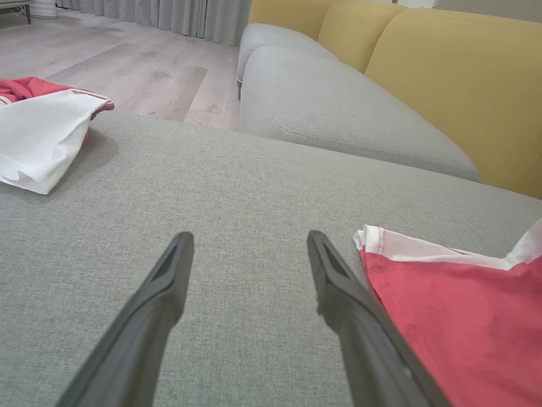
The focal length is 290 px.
In the real scene, the yellow backrest at (490, 87) and the shorts at (490, 311) are separated by 834mm, point to point.
Seen from the camera, the yellow backrest at (490, 87) lies at a depth of 818mm.
Of the point at (427, 98) and the shorts at (490, 311), the lower depth value goes to the shorts at (490, 311).
Straight-line distance, the point at (256, 323) to the point at (471, 45): 1113mm.
The depth at the point at (469, 48) is 921mm.
